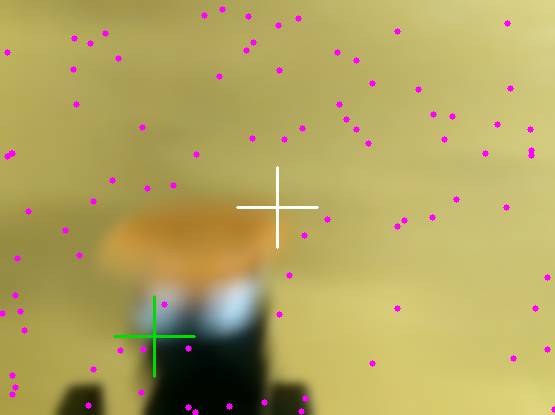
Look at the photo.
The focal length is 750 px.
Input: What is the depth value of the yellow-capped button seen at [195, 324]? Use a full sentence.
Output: The distance between the lens and the yellow-capped button seen at [195, 324] is 16.2 centimetres.
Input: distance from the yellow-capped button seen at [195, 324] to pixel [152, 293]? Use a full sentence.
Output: The 3D distance between the yellow-capped button seen at [195, 324] and pixel [152, 293] comes to 1.1 centimetres.
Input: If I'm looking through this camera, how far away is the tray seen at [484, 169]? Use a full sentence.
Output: The tray seen at [484, 169] sits 25.2 centimetres from the camera.
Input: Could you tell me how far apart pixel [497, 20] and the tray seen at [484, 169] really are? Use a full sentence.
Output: Going straight from pixel [497, 20] to the tray seen at [484, 169] covers 4.9 centimetres.
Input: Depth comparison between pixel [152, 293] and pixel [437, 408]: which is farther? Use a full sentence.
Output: Between pixel [152, 293] and pixel [437, 408], the one lying at greater depth is pixel [437, 408].
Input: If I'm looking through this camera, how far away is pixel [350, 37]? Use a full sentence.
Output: Pixel [350, 37] lies at roughly 23.7 centimetres from the camera.
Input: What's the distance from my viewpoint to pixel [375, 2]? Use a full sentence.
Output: In camera coordinates, pixel [375, 2] has a depth of 23.2 centimetres.
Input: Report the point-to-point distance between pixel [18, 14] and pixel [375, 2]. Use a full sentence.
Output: Measured in 3D, the distance from pixel [18, 14] to pixel [375, 2] is 11.6 centimetres.
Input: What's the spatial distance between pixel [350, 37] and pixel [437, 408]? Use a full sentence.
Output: The actual distance between pixel [350, 37] and pixel [437, 408] is close to 14.3 centimetres.
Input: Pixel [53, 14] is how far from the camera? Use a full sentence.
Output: Judging by eye, pixel [53, 14] is 23.8 centimetres from the camera.
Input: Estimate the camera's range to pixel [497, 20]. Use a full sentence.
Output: From the lens, pixel [497, 20] is about 23.3 centimetres away.
